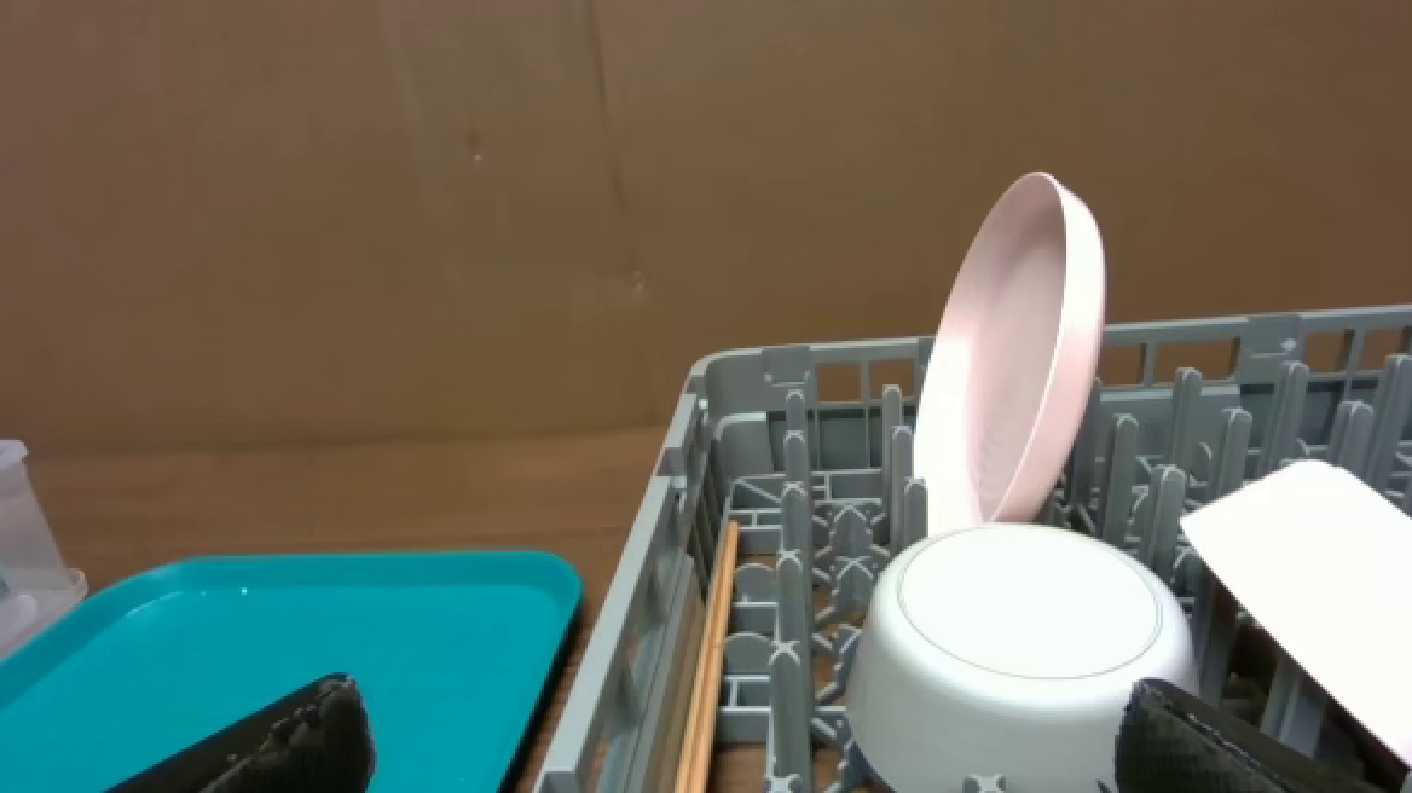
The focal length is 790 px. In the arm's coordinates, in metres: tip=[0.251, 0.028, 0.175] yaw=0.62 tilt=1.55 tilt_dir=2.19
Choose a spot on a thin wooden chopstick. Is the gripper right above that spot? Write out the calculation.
Thin wooden chopstick: at (690, 784)
Where the gripper would land: below the image
Error right in the image ≈ -0.034 m
Error up in the image ≈ 0.130 m
Image right, in the arm's axes = (cos(yaw), sin(yaw)) = (cos(0.62), sin(0.62)) = (0.814, 0.581)
Image up, in the arm's axes = (-sin(yaw), cos(yaw)) = (-0.581, 0.814)
Move = error right × image right + error up × image up = -0.034 × (0.814, 0.581) + 0.130 × (-0.581, 0.814) = (-0.103, 0.086) m
New position = tip + move = (0.251, 0.028) + (-0.103, 0.086) = (0.148, 0.114) m
Length of the move = √((-0.103)² + 0.086²) = 0.134 m
Lined up (within 0.02 m)? 0.134 ≥ 0.02, so no
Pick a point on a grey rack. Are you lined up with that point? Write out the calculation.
Grey rack: at (760, 436)
Where the gripper would land: below the image
Error right in the image ≈ -0.002 m
Error up in the image ≈ 0.367 m
Image right, in the arm's axes = (cos(yaw), sin(yaw)) = (cos(0.62), sin(0.62)) = (0.814, 0.581)
Image up, in the arm's axes = (-sin(yaw), cos(yaw)) = (-0.581, 0.814)
Move = error right × image right + error up × image up = -0.002 × (0.814, 0.581) + 0.367 × (-0.581, 0.814) = (-0.215, 0.298) m
New position = tip + move = (0.251, 0.028) + (-0.215, 0.298) = (0.036, 0.326) m
Length of the move = √((-0.215)² + 0.298²) = 0.367 m
Lined up (within 0.02 m)? 0.367 ≥ 0.02, so no
